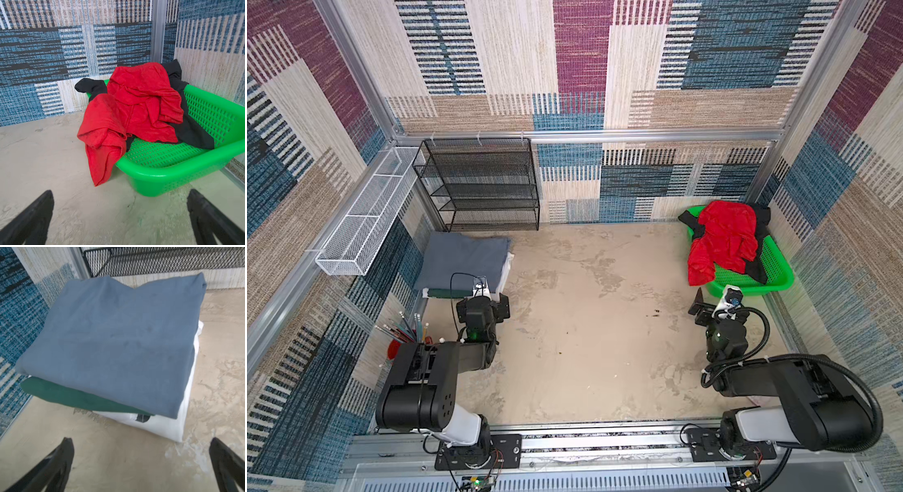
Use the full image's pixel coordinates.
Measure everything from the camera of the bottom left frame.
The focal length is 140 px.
Q: Would lining up on the white t-shirt seen at (166, 428) mean heading right? Yes or no?
A: Yes
Q: How far in front of the tool tip does the small dark tag seen at (142, 418) sit along the approach axis, ignoring sideways offset (cm)? Roughly is fine.
A: 5 cm
Q: How much more must the gripper move forward for its fingers to be level with the white t-shirt seen at (166, 428) (cm)? Roughly is fine.
A: 4 cm
